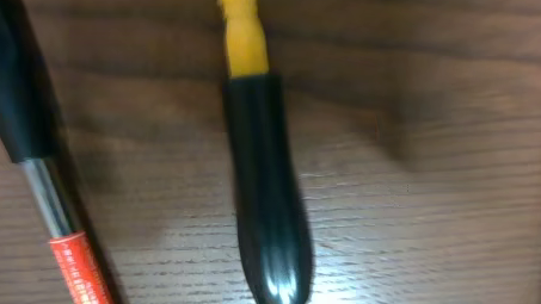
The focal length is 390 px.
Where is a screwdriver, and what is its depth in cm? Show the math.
Position in the image: (272, 225)
Edges: (230, 153), (288, 143)
Size in the image = √((288 − 230)² + (153 − 143)²) = 59 px
Actual size ≈ 1.7 cm
Distance from the camera = focal length × actual size / size in the image = 390 × 1.7 / 59 = 11.2 cm
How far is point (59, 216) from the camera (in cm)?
11.7
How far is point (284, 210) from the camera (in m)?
0.117
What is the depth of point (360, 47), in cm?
12.4
